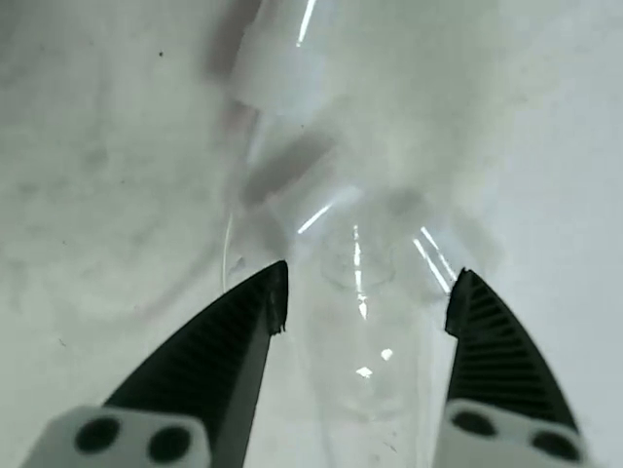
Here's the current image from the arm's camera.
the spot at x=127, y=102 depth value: 13.7 cm.
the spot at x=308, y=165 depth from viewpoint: 14.5 cm.
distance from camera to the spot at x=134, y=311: 17.5 cm.
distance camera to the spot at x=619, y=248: 16.2 cm.
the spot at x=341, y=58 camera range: 13.1 cm.
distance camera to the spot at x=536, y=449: 7.0 cm.
